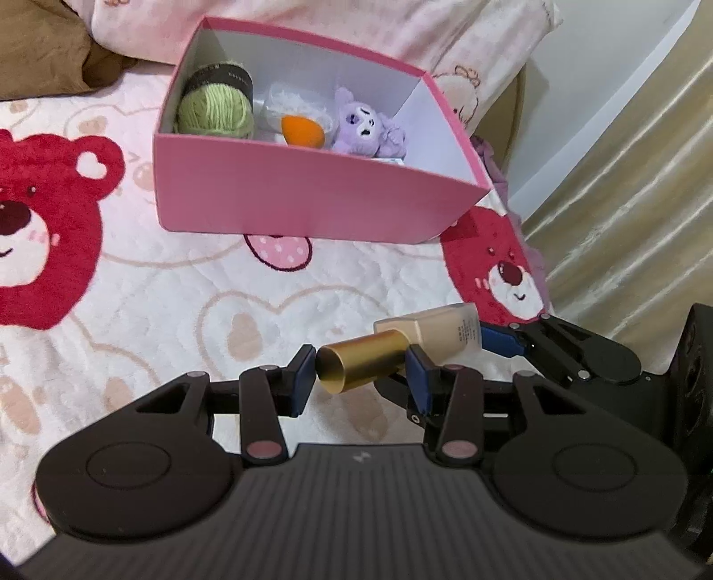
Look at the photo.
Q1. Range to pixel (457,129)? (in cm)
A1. 32.7 cm

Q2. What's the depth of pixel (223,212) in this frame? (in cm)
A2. 24.6 cm

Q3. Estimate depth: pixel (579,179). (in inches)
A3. 23.8 in

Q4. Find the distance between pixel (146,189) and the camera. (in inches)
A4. 10.0 in

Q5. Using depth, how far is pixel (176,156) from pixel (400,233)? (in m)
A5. 0.227 m

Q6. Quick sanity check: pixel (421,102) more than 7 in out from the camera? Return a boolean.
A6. true

